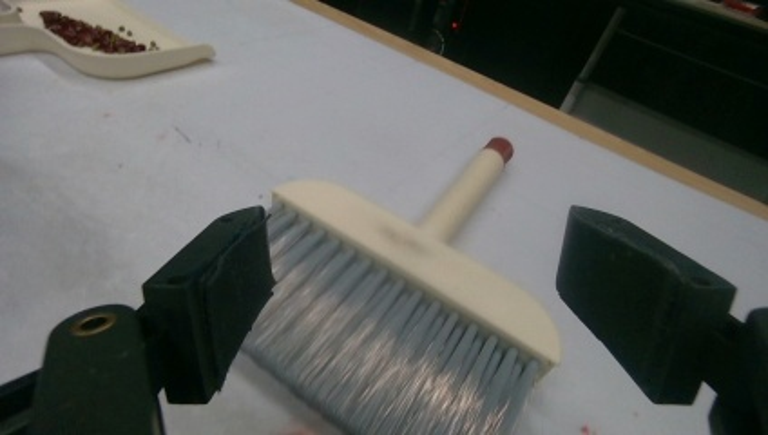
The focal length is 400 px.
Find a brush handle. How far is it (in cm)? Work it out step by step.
Pixel: (462, 194)
Opposite edges: (457, 179), (482, 198)
Size in pixels = √((482 - 457)² + (198 - 179)²) = 31 px
Physical size ≈ 2.0 cm
Distance = focal length · physical size / size in pixels = 400 · 2.0 / 31 = 25.8 cm
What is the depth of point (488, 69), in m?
1.866
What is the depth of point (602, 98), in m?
1.477
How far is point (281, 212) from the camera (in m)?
0.208
